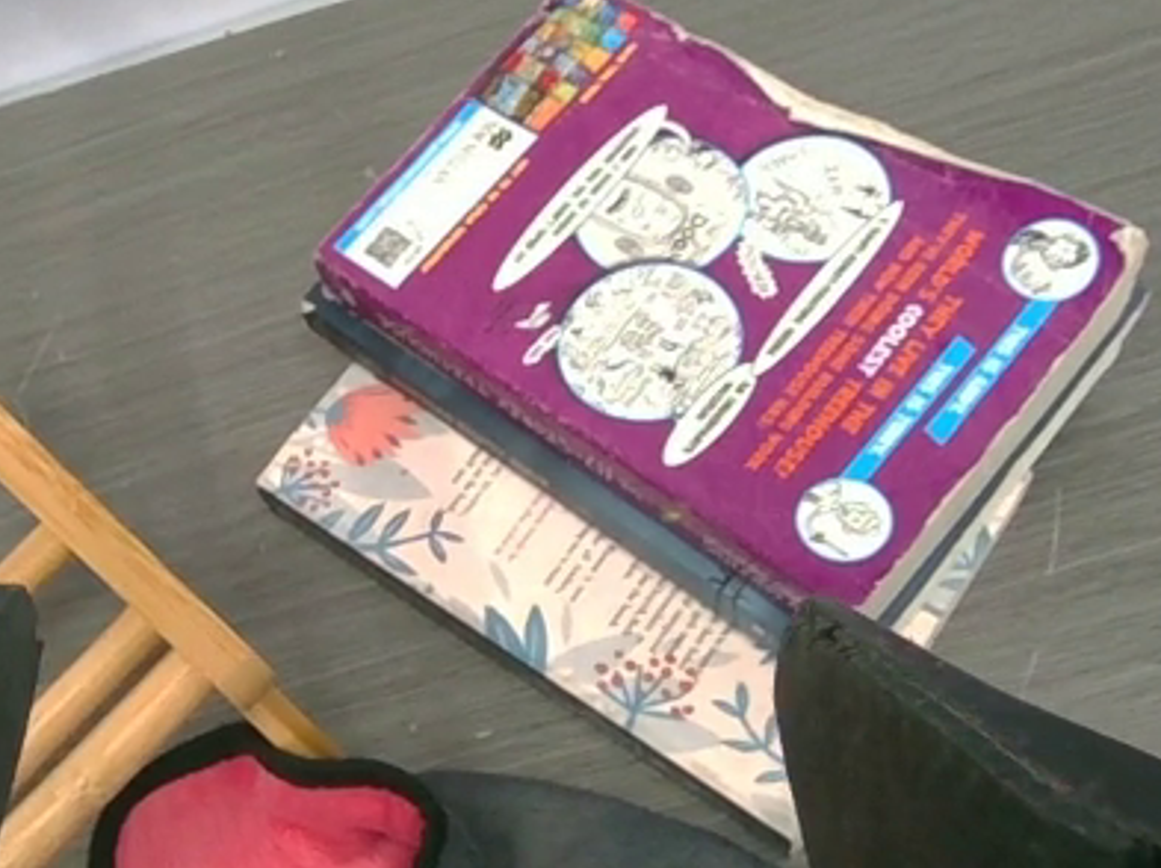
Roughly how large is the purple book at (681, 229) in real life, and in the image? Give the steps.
Physical span ≈ 19.7 cm
Edges: (474, 90), (1015, 454)
Apparent span = √((1015 − 474)² + (454 − 90)²) = 652 px
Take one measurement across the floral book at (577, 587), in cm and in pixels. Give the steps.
Physical span ≈ 4.6 cm
Edges: (522, 669), (610, 540)
Apparent span = √((610 − 522)² + (669 − 540)²) = 156 px
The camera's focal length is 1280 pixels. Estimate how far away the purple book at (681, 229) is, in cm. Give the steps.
Distance from the camera = focal length × physical span ÷ apparent span = 1280 × 19.7 ÷ 652 = 38.7 cm
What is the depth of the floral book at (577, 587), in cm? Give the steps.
Distance from the camera = focal length × physical span ÷ apparent span = 1280 × 4.6 ÷ 156 = 37.7 cm
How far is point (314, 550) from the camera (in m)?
0.423
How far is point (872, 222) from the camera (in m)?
0.356
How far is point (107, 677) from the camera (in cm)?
37.2
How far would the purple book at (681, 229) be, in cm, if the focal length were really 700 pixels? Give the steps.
Distance from the camera = focal length × physical span ÷ apparent span = 700 × 19.7 ÷ 652 = 21.2 cm
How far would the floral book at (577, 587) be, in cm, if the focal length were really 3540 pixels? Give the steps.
Distance from the camera = focal length × physical span ÷ apparent span = 3540 × 4.6 ÷ 156 = 104.4 cm
